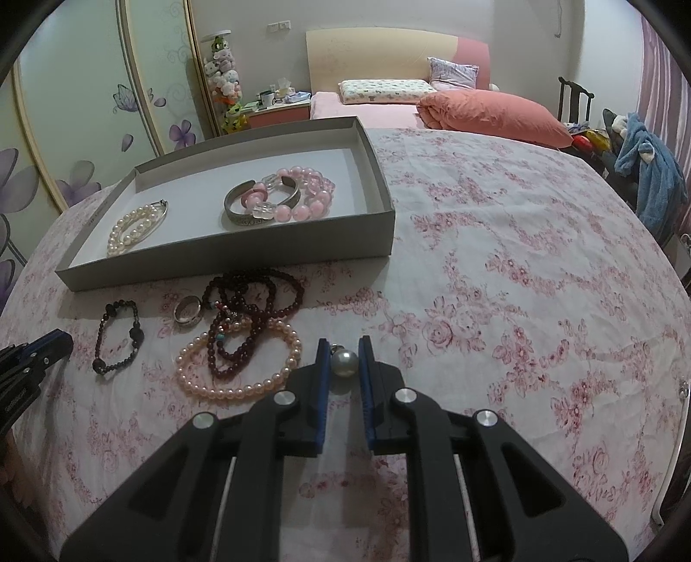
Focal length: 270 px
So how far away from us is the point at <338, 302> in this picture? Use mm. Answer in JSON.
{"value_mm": 149}
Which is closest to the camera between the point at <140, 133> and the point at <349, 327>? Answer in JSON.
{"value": "point at <349, 327>"}
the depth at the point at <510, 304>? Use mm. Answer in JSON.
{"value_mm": 139}
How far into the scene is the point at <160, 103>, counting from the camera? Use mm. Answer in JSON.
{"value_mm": 1052}
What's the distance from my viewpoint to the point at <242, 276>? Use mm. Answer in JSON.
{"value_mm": 161}
